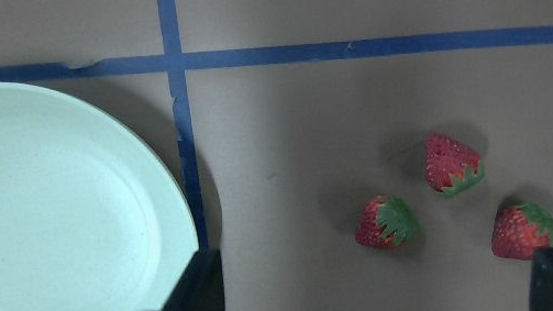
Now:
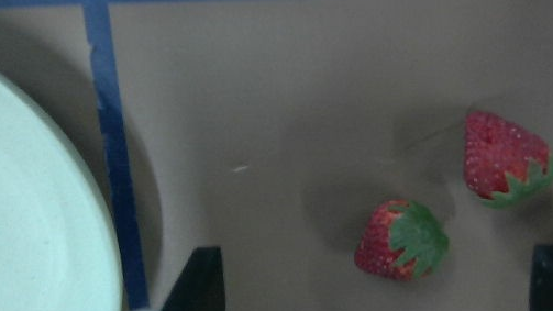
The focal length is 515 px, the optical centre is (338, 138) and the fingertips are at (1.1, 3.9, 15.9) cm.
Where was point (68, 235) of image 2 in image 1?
[158, 228]
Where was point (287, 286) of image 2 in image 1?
[308, 259]
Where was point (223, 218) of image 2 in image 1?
[263, 212]
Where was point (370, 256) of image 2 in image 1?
[365, 233]
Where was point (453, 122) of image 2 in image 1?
[418, 141]
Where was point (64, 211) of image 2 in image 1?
[155, 212]
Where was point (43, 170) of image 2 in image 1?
[141, 184]
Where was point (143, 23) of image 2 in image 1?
[208, 82]
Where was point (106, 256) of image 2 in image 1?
[188, 240]
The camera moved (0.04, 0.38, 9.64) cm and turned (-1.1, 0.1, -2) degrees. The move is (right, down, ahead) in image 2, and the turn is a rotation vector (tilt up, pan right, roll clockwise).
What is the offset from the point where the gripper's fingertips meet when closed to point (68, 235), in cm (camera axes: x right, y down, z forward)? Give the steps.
Same point in image 1: (158, 228)
Lens distortion: small
Corrected for the turn = (158, 228) rotated by (1.1, -0.1, 2) degrees = (155, 212)
Disparity in x = 155 - 68 = 87 px
Pixels from centre = 155 - 338 = -183 px
Depth = (focal length * move right - pixels from centre * move ahead) / disparity = (515 * 0.04 - (-183) * 9.64) / 87 = (20.6 - (-1764.12)) / 87 = 1784.72 / 87 = 20.5 cm
Right of the camera = (x - centre x) * depth / focal length = (68 - 338) * 20.5 / 515 = -10.7 cm
Down from the camera = (y - centre y) * depth / focal length = (235 - 138) * 20.5 / 515 = 3.9 cm
Offset = (right, down, depth) - fingertips = (-10.7, 3.9, 20.5) - (1.1, 3.9, 15.9) = (-11.8, 0.0, 4.6) cm
Would the fingertips close on that exact spot? no
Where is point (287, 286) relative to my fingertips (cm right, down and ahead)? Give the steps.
Same point in image 1: (308, 259)
Lens distortion: small
Corrected for the turn = (308, 259) rotated by (1.1, -0.1, 2) degrees = (303, 247)
Disparity in y = 247 - 286 = -39 px
Pixels from centre = 247 - 138 = 109 px
Depth = (focal length * move down - pixels from centre * move ahead) / disparity = (515 * 0.38 - 109 * 9.64) / (-39) = (195.7 - 1050.76) / (-39) = -855.06 / (-39) = 21.9 cm
Right of the camera = (x - centre x) * depth / focal length = (287 - 338) * 21.9 / 515 = -2.2 cm
Down from the camera = (y - centre y) * depth / focal length = (286 - 138) * 21.9 / 515 = 6.3 cm
Offset = (right, down, depth) - fingertips = (-2.2, 6.3, 21.9) - (1.1, 3.9, 15.9) = (-3.3, 2.4, 6.0) cm
Would the fingertips close on that exact spot? no
